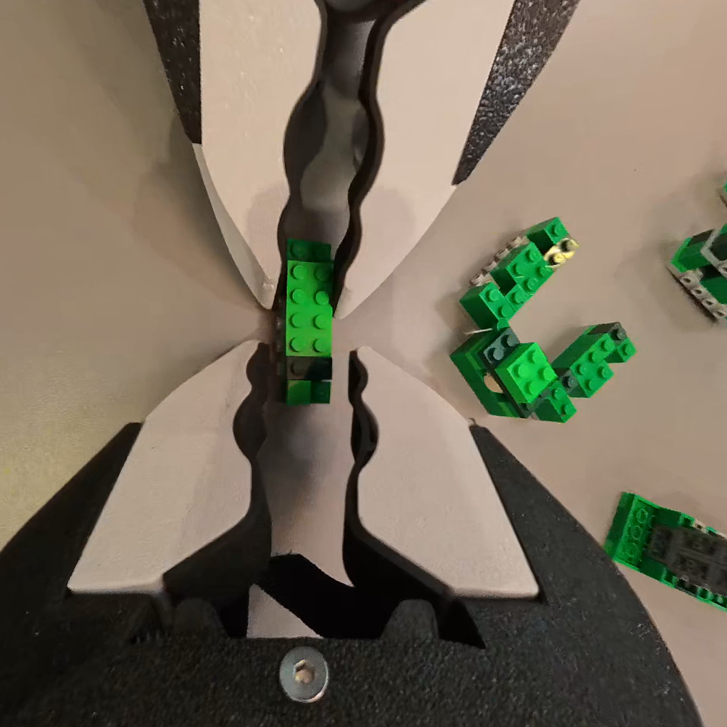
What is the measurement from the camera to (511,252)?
184 millimetres

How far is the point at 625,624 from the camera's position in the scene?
0.062 metres

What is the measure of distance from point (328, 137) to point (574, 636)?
0.164 m

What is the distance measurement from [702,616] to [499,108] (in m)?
0.268

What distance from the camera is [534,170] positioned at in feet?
0.655

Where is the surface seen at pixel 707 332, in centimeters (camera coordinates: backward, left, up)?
(-24.1, -17.0, 1.5)

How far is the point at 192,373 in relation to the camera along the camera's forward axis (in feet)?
0.458

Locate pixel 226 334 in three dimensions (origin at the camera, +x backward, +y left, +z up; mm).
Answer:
(-145, 50, 10)

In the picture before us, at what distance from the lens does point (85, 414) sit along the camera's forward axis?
126 millimetres

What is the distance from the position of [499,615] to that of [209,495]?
0.049 m

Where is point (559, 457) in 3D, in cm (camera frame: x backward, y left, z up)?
(-20.3, -8.5, -4.3)

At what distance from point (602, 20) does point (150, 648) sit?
286 mm

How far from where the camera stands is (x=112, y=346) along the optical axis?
0.130 meters

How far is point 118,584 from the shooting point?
57 millimetres

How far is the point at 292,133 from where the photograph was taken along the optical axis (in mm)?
156

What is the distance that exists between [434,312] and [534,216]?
65mm

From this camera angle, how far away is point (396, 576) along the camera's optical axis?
0.067 m
